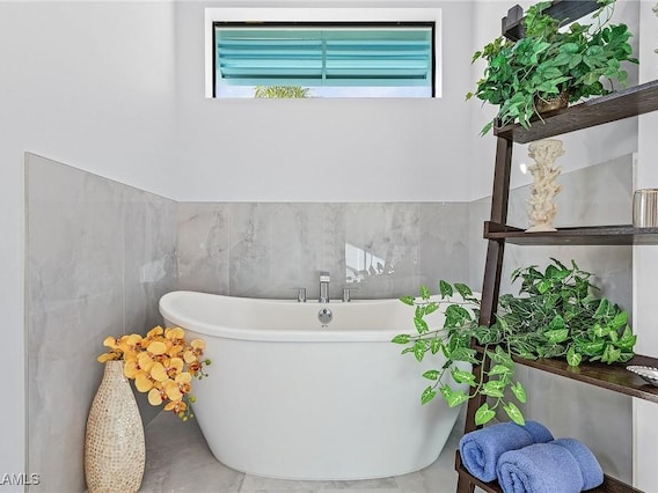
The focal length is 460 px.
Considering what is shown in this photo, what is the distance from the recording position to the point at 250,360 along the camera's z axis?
160cm

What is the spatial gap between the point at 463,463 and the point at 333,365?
1.64ft

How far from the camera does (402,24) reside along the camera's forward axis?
289cm

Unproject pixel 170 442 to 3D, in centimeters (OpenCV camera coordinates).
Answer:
(-69, 86, 204)

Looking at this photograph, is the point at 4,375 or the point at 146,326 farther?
the point at 146,326

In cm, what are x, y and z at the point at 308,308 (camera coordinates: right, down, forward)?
(-11, 33, 250)

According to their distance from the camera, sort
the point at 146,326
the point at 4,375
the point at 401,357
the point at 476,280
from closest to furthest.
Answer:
the point at 4,375 → the point at 401,357 → the point at 146,326 → the point at 476,280

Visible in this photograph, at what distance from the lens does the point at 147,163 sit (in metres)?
2.29

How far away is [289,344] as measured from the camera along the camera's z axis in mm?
1572

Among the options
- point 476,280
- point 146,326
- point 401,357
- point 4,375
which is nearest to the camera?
point 4,375

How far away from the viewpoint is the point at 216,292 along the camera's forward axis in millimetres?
2728

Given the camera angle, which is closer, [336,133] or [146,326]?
[146,326]

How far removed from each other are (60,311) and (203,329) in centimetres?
45

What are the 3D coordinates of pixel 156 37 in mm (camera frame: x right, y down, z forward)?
(-902, -1097, 2436)

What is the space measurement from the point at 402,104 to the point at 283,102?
2.32ft

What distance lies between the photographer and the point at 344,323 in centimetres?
249

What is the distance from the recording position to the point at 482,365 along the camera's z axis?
1.27 m

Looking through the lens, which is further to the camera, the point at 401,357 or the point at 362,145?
the point at 362,145

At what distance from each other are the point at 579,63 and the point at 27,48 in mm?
1507

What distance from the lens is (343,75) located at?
9.46ft

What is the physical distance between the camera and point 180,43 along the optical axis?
2.75 m

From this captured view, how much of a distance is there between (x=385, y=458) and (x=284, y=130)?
6.10ft

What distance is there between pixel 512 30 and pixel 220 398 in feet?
5.24
